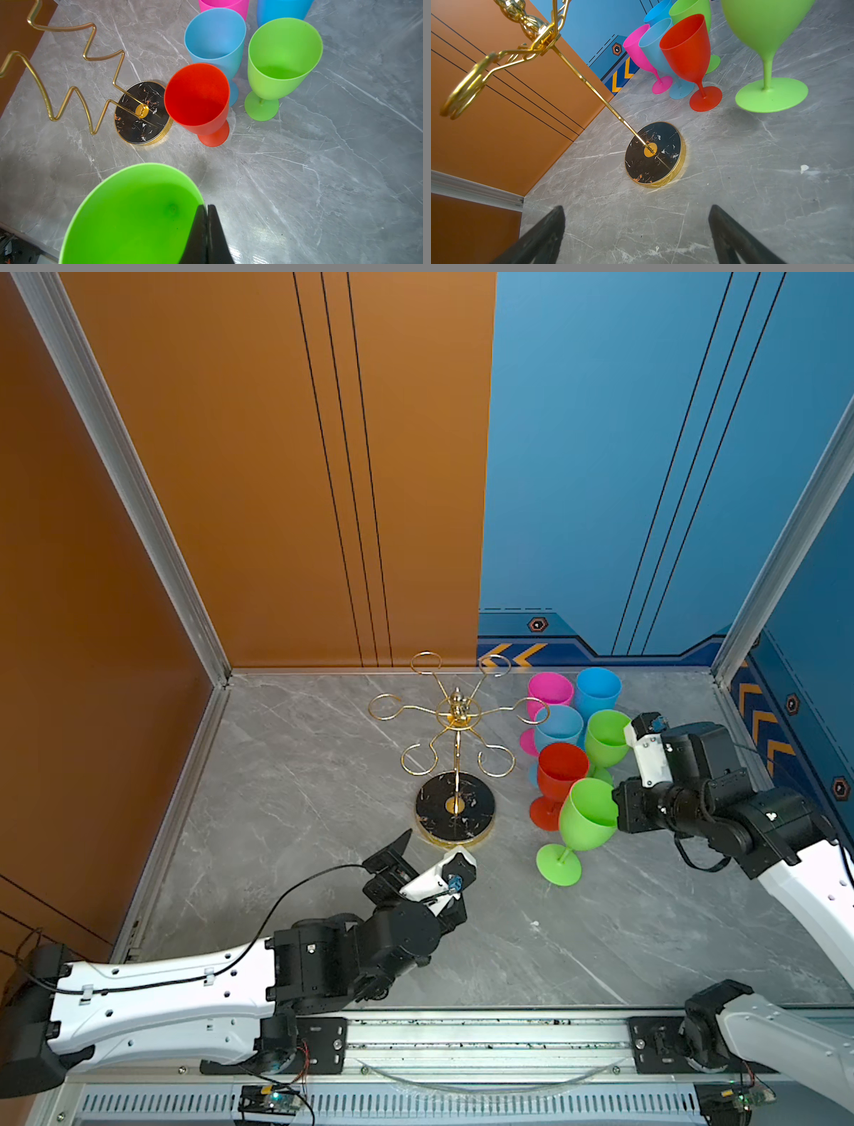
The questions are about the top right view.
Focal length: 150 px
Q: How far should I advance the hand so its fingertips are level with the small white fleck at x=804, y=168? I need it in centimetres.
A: Approx. 9.8 centimetres
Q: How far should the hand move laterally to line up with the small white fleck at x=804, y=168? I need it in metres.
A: Right 0.235 metres
